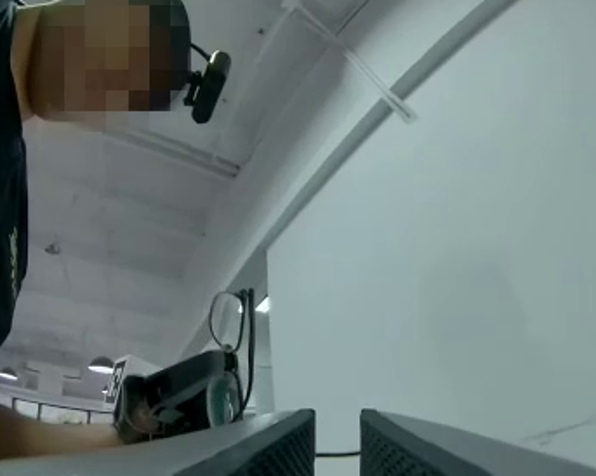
Range to the point at (390, 337), in cm? Roughly is fine.
63cm

Range to the point at (284, 379), in cm? Roughly is fine.
99cm

Range to the point at (127, 155), in cm? Roughly is fine.
248cm

Range to the point at (407, 96), in cm? Roughly is fine.
88cm

Range to the point at (530, 327), in cm? Roughly is fine.
35cm

